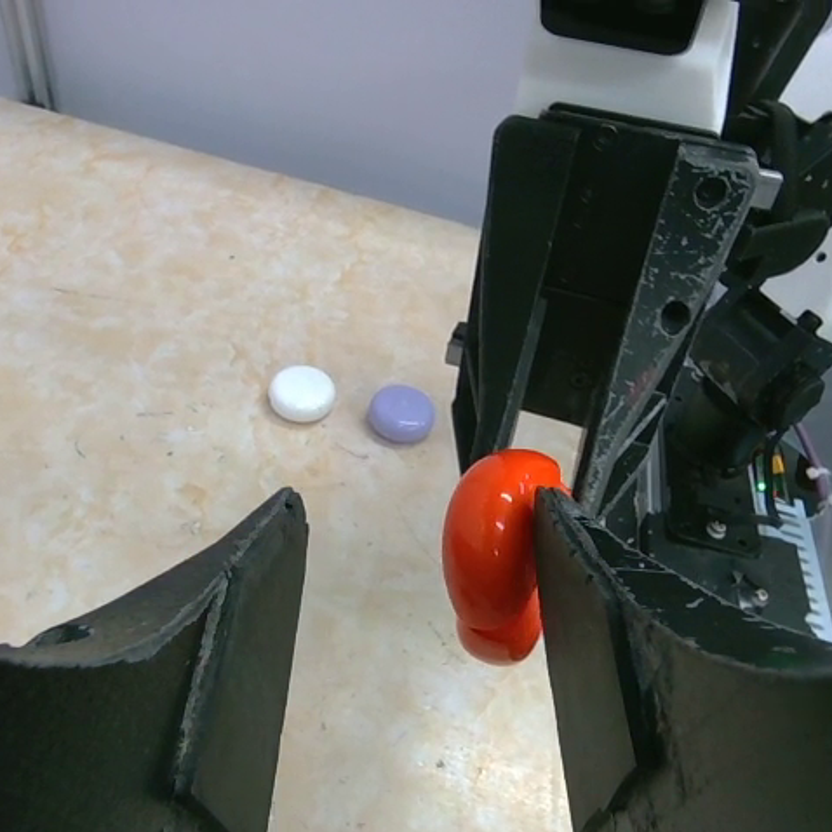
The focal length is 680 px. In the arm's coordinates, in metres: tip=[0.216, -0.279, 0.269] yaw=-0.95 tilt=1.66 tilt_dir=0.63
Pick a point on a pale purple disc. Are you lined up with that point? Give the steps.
Pale purple disc: pixel (401, 413)
Spot straight below the gripper: (360, 830)
Error right in the picture ≈ 0.011 m
Error up in the picture ≈ 0.265 m
Picture right, in the arm's axes = (cos(yaw), sin(yaw)) = (cos(-0.95), sin(-0.95)) = (0.582, -0.813)
Picture up, in the arm's axes = (-sin(yaw), cos(yaw)) = (0.813, 0.582)
Move = error right × picture right + error up × picture up = 0.011 × (0.582, -0.813) + 0.265 × (0.813, 0.582) = (0.222, 0.145) m
Goal = tip + move = (0.216, -0.279) + (0.222, 0.145) = (0.438, -0.134) m
Distance to move = √(0.222² + 0.145²) = 0.265 m
Lined up (within 0.02 m)? 0.265 ≥ 0.02, so no
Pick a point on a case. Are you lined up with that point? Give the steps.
Case: pixel (498, 554)
Spot straight below the gripper: (360, 830)
Error right in the picture ≈ 0.017 m
Error up in the picture ≈ -0.009 m, after correcting for the viewing angle (in raw pixels, the point is above the landing spot)
Picture right, in the arm's axes = (cos(yaw), sin(yaw)) = (cos(-0.95), sin(-0.95)) = (0.582, -0.813)
Picture up, in the arm's axes = (-sin(yaw), cos(yaw)) = (0.813, 0.582)
Move = error right × picture right + error up × picture up = 0.017 × (0.582, -0.813) + (-0.009) × (0.813, 0.582) = (0.003, -0.019) m
Goal = tip + move = (0.216, -0.279) + (0.003, -0.019) = (0.219, -0.298) m
Distance to move = √(0.003² + (-0.019)²) = 0.019 m
Lined up (within 0.02 m)? 0.019 < 0.02, so yes
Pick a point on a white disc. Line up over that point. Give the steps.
White disc: pixel (301, 394)
Spot straight below the gripper: (360, 830)
Error right in the picture ≈ -0.062 m
Error up in the picture ≈ 0.271 m
Picture right, in the arm's axes = (cos(yaw), sin(yaw)) = (cos(-0.95), sin(-0.95)) = (0.582, -0.813)
Picture up, in the arm's axes = (-sin(yaw), cos(yaw)) = (0.813, 0.582)
Move = error right × picture right + error up × picture up = -0.062 × (0.582, -0.813) + 0.271 × (0.813, 0.582) = (0.184, 0.208) m
Goal = tip + move = (0.216, -0.279) + (0.184, 0.208) = (0.400, -0.071) m
Distance to move = √(0.184² + 0.208²) = 0.278 m
Already lined up (within 0.02 m)? 0.278 ≥ 0.02, so no
